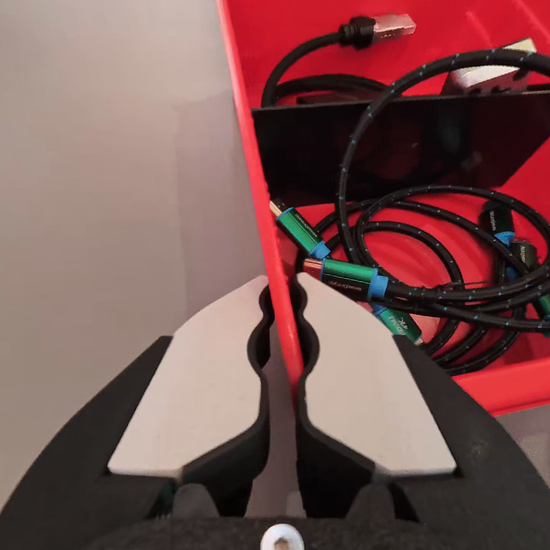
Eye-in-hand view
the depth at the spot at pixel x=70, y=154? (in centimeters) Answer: 26.1 cm
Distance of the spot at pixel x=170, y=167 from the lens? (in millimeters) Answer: 261 mm
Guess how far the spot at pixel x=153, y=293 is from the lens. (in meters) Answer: 0.211 m
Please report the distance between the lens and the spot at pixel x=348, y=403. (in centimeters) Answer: 7.2 cm
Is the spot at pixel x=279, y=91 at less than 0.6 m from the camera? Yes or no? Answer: yes
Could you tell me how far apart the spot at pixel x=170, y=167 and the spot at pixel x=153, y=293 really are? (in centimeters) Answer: 10.1 cm
